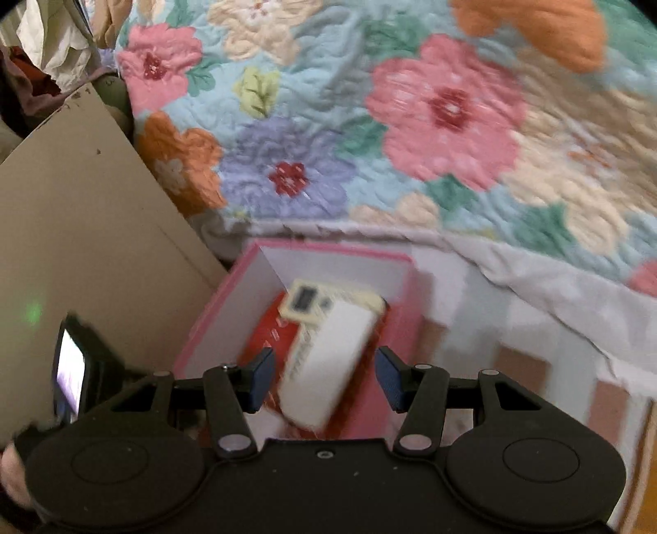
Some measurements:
[INFO] length (the white TCL remote at (320, 366)): 15.1 centimetres.
[INFO] the pink box depth (from camera): 41.9 centimetres.
[INFO] less depth (the white TCL remote at (320, 366) vs the floral quilted bedspread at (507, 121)): The floral quilted bedspread.
